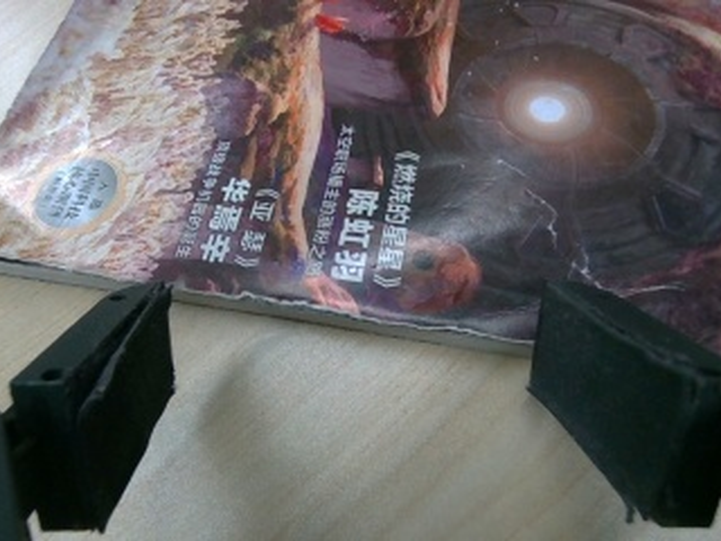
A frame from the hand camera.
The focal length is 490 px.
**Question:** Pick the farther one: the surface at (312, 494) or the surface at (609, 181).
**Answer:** The surface at (609, 181)

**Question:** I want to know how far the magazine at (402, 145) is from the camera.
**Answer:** Approx. 129 mm

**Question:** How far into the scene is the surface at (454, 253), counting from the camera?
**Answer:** Approx. 114 mm

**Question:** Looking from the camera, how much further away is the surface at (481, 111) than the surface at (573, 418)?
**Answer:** Approx. 51 mm

